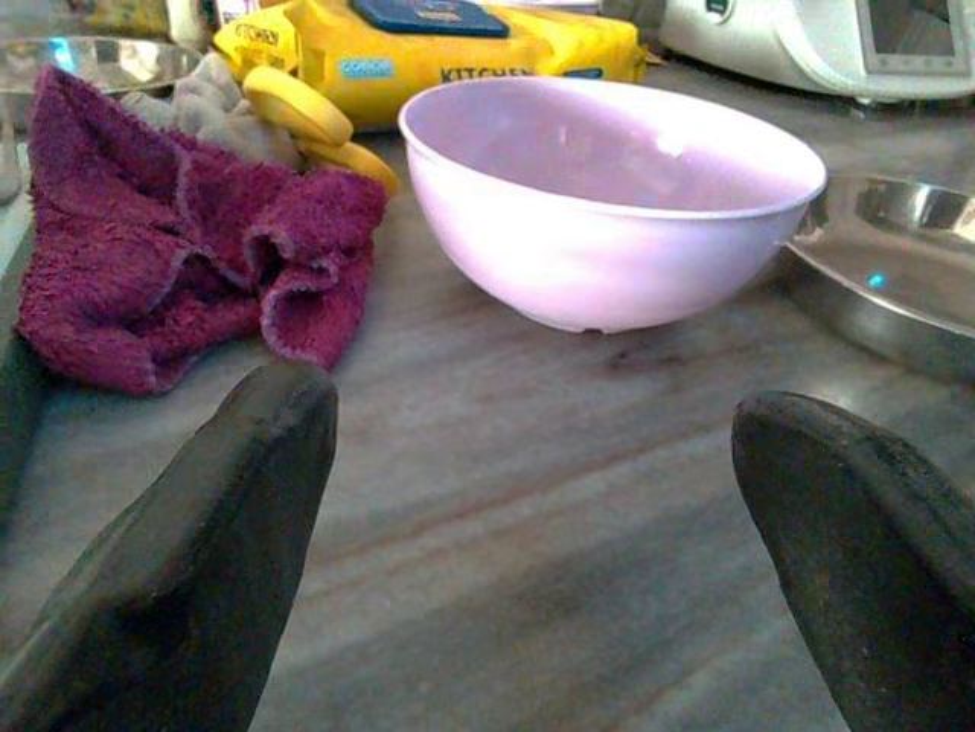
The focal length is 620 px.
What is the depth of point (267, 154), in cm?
27.8
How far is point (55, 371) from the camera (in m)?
0.166
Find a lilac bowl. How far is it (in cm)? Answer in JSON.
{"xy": [672, 197], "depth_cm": 25.4}
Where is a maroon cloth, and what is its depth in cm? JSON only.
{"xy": [180, 247], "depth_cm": 18.4}
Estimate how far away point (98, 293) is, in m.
0.167
